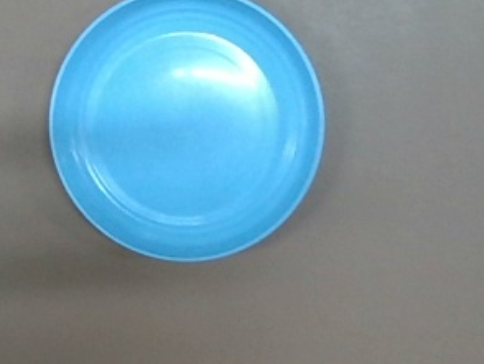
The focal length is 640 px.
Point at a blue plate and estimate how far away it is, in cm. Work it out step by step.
Pixel: (186, 124)
Edge pixels: (48, 125), (325, 125)
Size in pixels = 325 − 48 = 277 px
Real size ≈ 19.7 cm
Depth = focal length × real size ÷ size in pixels = 640 × 19.7 ÷ 277 = 45.5 cm
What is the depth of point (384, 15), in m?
0.452
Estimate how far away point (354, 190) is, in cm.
48.2
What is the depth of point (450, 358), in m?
0.509
